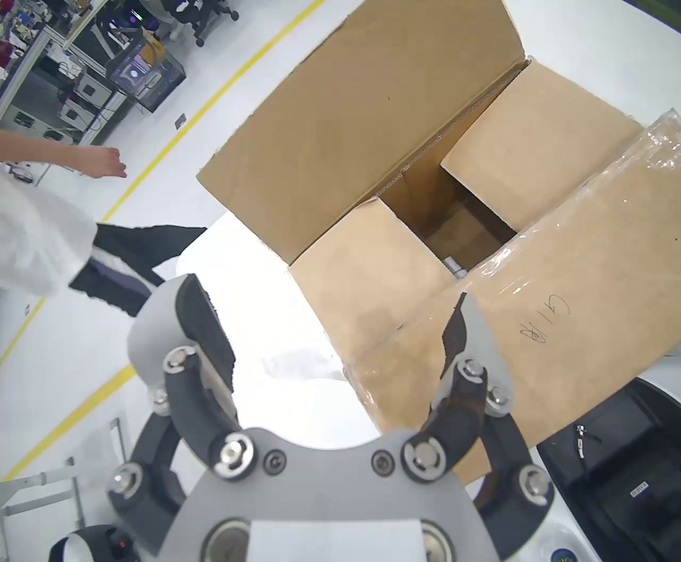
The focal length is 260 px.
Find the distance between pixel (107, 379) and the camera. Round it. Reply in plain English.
The depth of pixel (107, 379) is 64 inches.
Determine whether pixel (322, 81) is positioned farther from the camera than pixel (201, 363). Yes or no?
Yes.
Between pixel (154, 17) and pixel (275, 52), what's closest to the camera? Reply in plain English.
Between pixel (154, 17) and pixel (275, 52), the one closer to the camera is pixel (275, 52).
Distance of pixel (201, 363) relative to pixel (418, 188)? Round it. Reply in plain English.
The real-world distance between pixel (418, 188) and pixel (201, 363) is approximately 11 inches.
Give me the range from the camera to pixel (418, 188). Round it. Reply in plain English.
The depth of pixel (418, 188) is 11 inches.
